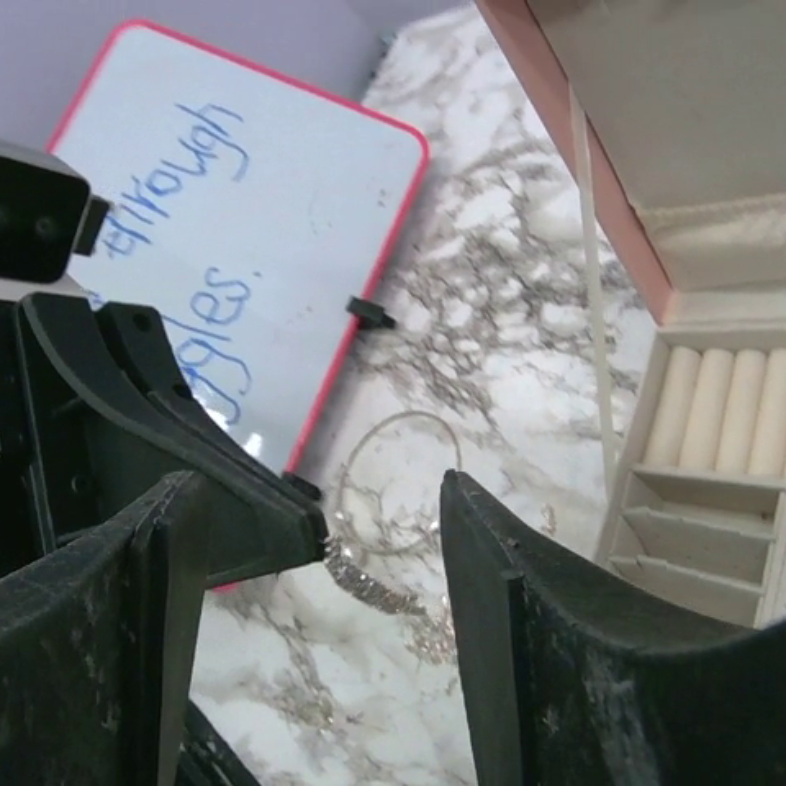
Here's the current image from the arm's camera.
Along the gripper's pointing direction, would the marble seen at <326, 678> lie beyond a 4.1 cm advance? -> Yes.
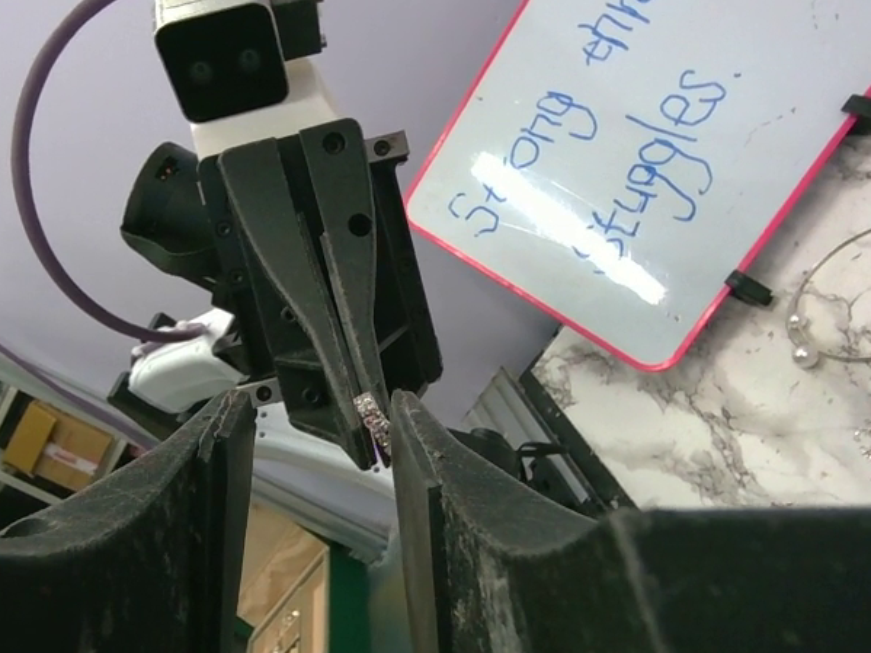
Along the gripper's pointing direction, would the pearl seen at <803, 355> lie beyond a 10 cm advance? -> Yes.
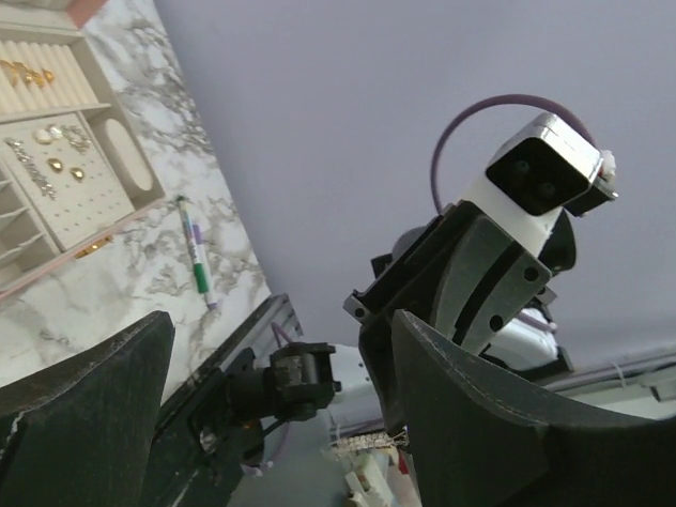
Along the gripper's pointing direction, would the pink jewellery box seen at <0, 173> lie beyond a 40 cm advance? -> No.
